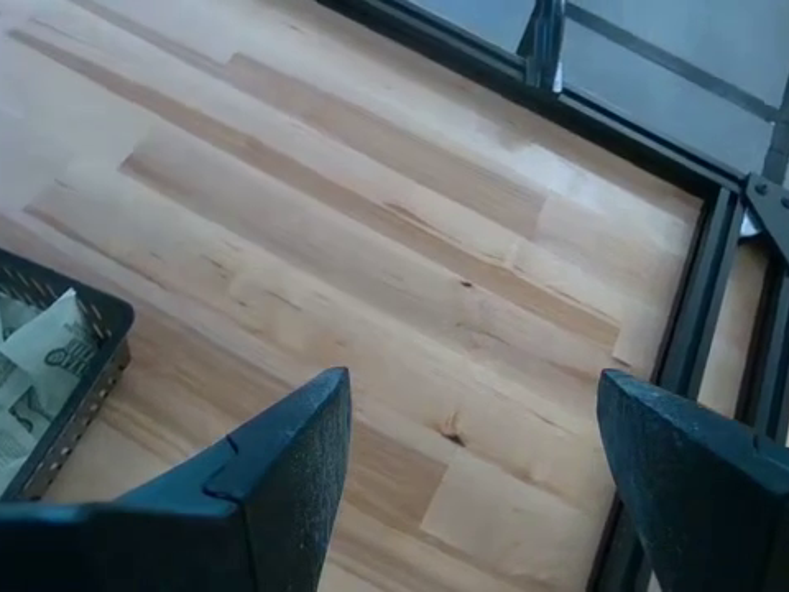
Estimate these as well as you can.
I need to know whether the black frame rail at <742, 196> is less than 20 cm from the hand's fingertips. Answer: no
Is the target, the black basket at <30, 282>, left or right of where the fingers are? Answer: Left.
Lateral shift needed to align the end effector with the pale sachet at <51, 347>? [centimeters] Answer: Probably 16.5 cm to the left.
Along the approach axis only, how far from the fingertips to the black basket at <30, 282>? [centimeters] Answer: I'd say 12.1 cm.
